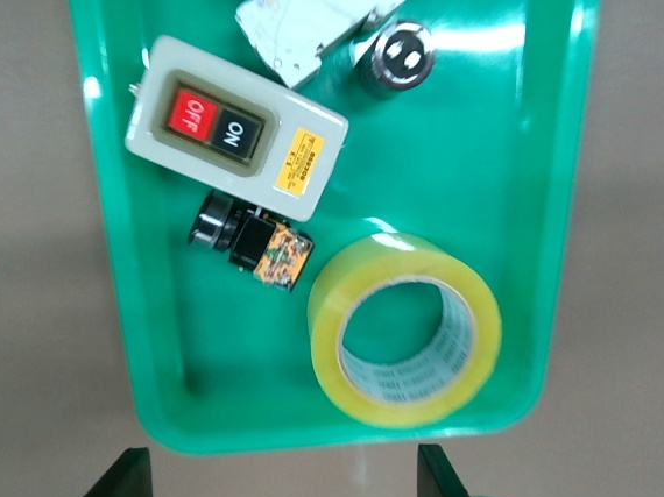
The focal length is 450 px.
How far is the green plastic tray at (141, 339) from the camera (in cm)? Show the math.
Physical size ≈ 26.3 cm
Opposite edges: (105, 227), (567, 227)
Size in the image = 567 - 105 = 462 px
Depth = focal length * physical size / size in the image = 450 * 26.3 / 462 = 25.6 cm
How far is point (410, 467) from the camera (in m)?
0.347
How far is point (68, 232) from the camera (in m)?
0.271
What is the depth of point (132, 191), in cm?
23.8
